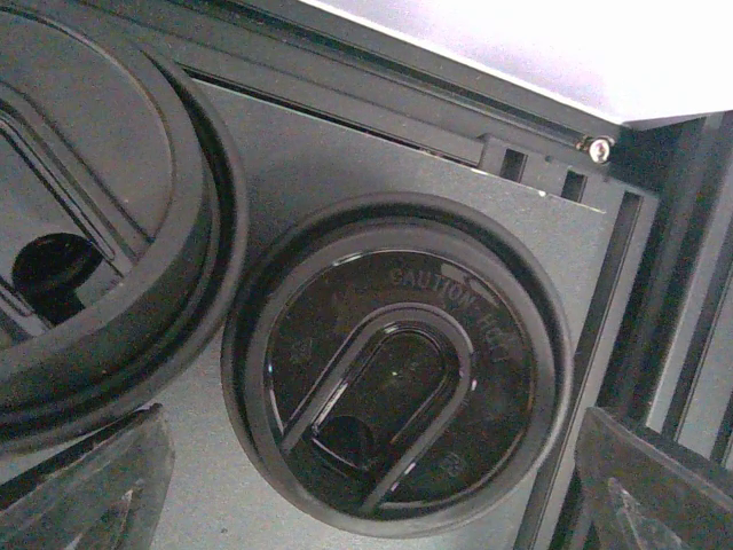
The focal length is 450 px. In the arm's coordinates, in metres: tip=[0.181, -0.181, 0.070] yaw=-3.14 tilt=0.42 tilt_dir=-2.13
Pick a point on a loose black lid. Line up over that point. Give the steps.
Loose black lid: at (395, 407)
Going straight down, the gripper lands at: (365, 414)
Error right in the image ≈ 0.007 m
Error up in the image ≈ 0.002 m
Image right, in the arm's axes = (cos(yaw), sin(yaw)) = (cos(-3.14), sin(-3.14)) = (-1.000, -0.002)
Image up, in the arm's axes = (-sin(yaw), cos(yaw)) = (0.002, -1.000)
Move = error right × image right + error up × image up = 0.007 × (-1.000, -0.002) + 0.002 × (0.002, -1.000) = (-0.007, -0.002) m
Goal = tip + move = (0.181, -0.181) + (-0.007, -0.002) = (0.174, -0.183) m
Length of the move = √((-0.007)² + (-0.002)²) = 0.007 m
Lined up to begin with (within 0.02 m)? 0.007 < 0.02, so yes
